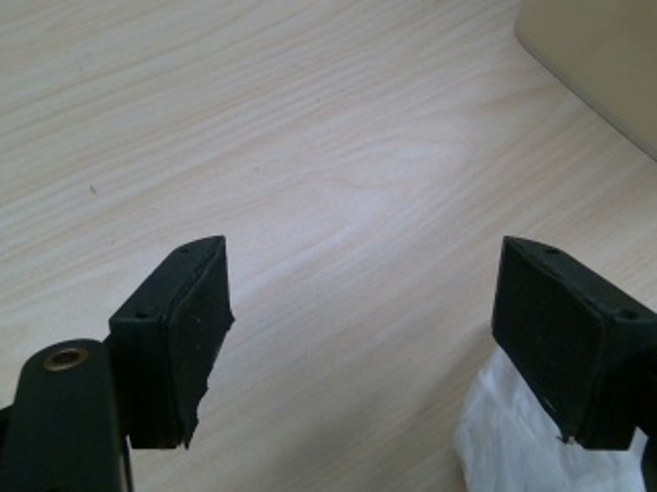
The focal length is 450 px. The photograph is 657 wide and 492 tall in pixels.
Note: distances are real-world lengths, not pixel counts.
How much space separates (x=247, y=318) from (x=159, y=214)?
60mm

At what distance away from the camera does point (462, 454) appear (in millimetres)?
137

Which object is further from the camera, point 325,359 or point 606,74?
point 606,74

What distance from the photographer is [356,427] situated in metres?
0.141

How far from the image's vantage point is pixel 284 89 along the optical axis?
21.1cm

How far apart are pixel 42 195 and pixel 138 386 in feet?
0.508

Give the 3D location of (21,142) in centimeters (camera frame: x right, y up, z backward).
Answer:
(-14.0, 4.7, -20.0)

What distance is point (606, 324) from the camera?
0.219 feet

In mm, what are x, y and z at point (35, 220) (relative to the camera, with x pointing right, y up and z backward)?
(-120, 10, -180)

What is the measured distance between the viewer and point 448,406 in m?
0.144

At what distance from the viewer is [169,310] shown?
0.230 feet

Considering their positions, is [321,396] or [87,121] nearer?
[321,396]

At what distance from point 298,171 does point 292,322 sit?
0.219ft

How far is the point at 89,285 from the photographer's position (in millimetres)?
166

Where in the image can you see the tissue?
(516, 443)

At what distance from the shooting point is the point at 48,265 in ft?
0.559

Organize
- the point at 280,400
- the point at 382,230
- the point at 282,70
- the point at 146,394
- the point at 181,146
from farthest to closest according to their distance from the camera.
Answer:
the point at 282,70
the point at 181,146
the point at 382,230
the point at 280,400
the point at 146,394

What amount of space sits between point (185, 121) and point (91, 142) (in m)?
0.043
